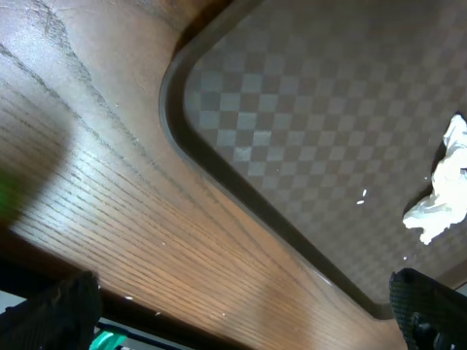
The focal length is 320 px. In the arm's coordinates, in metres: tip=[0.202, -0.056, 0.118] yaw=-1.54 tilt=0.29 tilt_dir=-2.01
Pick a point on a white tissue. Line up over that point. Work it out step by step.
White tissue: pixel (440, 210)
Spot straight below the gripper: (188, 119)
Offset right in the image ≈ 0.216 m
Offset up in the image ≈ -0.103 m
Image right, in the arm's axes = (cos(yaw), sin(yaw)) = (cos(-1.54), sin(-1.54)) = (0.031, -1.000)
Image up, in the arm's axes = (-sin(yaw), cos(yaw)) = (1.000, 0.031)
Move = offset right * image right + offset up * image up = 0.216 * (0.031, -1.000) + (-0.103) * (1.000, 0.031) = (-0.096, -0.219) m
New position = tip + move = (0.202, -0.056) + (-0.096, -0.219) = (0.106, -0.275) m
Distance to move = sqrt((-0.096)^2 + (-0.219)^2) = 0.239 m
Lined up before the move (within 0.02 m)? 0.239 >= 0.02, so no
